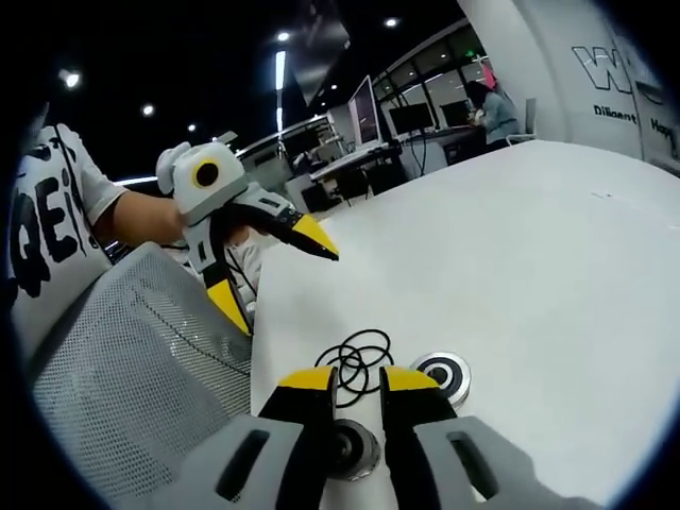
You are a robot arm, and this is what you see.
Question: For the spot at pixel <346, 241> and the spot at pixel <448, 260>, which is farther from the camera?
A) the spot at pixel <346, 241> B) the spot at pixel <448, 260>
Answer: A) the spot at pixel <346, 241>

Question: For the spot at pixel <174, 313> and the wheel seen at <345, 447>, which is farther from the camera?
A) the spot at pixel <174, 313> B) the wheel seen at <345, 447>
Answer: A) the spot at pixel <174, 313>

Question: For the spot at pixel <269, 219> and the spot at pixel <390, 202>, which is farther from the camera?
A) the spot at pixel <390, 202> B) the spot at pixel <269, 219>
Answer: A) the spot at pixel <390, 202>

Question: For the spot at pixel <487, 209> and the spot at pixel <302, 138>, which is farther from the camera?
A) the spot at pixel <302, 138> B) the spot at pixel <487, 209>
Answer: A) the spot at pixel <302, 138>

Question: How far off is the spot at pixel <346, 241> from the wheel seen at <345, 447>?
A) 66.3 centimetres B) 32.4 centimetres
Answer: B) 32.4 centimetres

Question: distance the spot at pixel <269, 219> and the spot at pixel <448, 260>
A) 90.9 centimetres B) 54.3 centimetres C) 19.3 centimetres D) 32.4 centimetres
Answer: C) 19.3 centimetres

